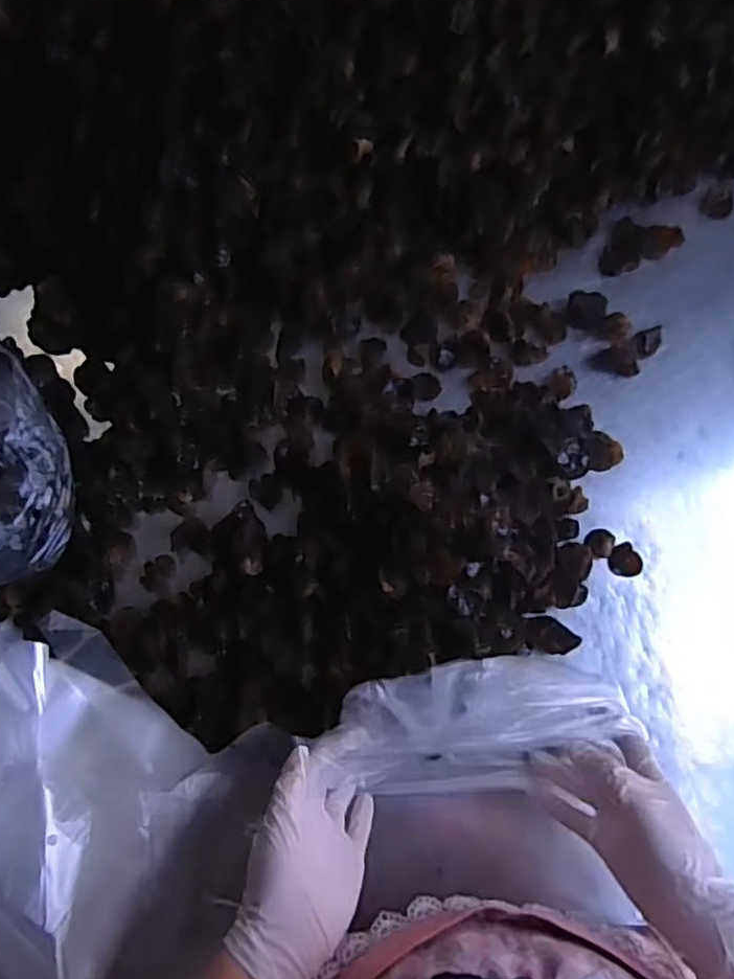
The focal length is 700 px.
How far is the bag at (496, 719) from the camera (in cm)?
52.8
